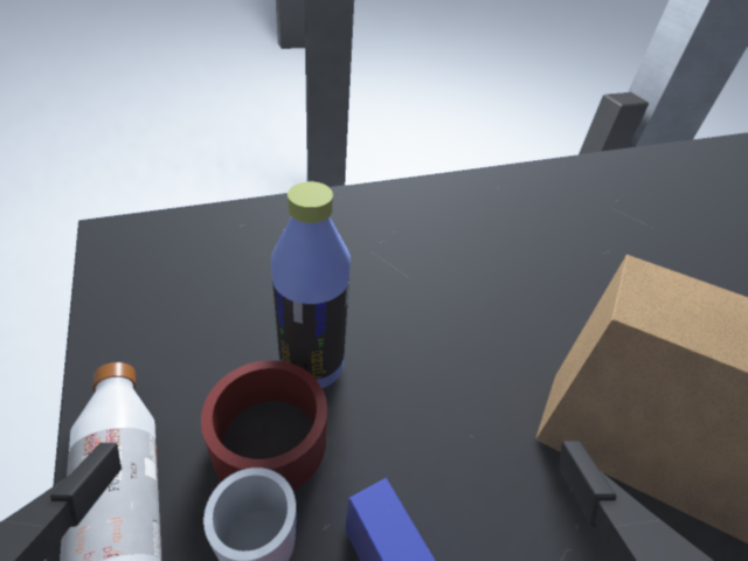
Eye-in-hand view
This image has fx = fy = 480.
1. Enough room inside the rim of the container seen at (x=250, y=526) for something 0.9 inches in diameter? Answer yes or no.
Yes
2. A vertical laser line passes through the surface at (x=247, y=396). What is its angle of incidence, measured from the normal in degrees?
90
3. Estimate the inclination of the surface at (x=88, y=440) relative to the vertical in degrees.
71
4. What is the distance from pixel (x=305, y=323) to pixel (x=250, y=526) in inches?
5.9
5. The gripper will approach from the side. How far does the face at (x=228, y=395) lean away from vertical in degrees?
1
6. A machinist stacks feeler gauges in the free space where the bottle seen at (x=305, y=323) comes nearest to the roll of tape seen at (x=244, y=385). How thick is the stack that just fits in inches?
0.4
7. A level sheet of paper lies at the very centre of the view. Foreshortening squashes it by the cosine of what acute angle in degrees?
46
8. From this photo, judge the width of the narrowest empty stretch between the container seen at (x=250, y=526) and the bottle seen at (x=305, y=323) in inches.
3.9
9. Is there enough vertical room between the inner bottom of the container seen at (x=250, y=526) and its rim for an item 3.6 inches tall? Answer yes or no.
No
